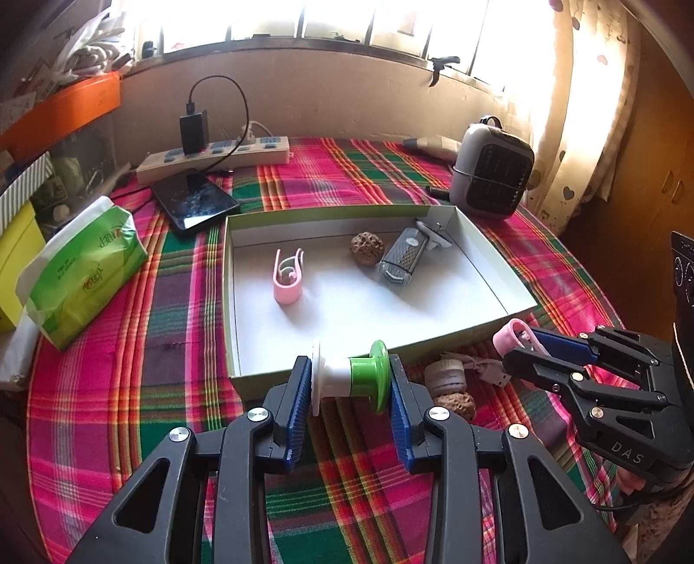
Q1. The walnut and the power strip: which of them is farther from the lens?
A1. power strip

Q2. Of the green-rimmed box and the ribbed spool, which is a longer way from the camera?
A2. green-rimmed box

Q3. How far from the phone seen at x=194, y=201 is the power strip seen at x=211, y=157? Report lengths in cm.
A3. 11.5

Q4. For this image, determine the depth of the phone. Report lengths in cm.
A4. 26.1

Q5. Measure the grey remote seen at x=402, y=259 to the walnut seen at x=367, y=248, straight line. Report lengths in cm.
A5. 3.1

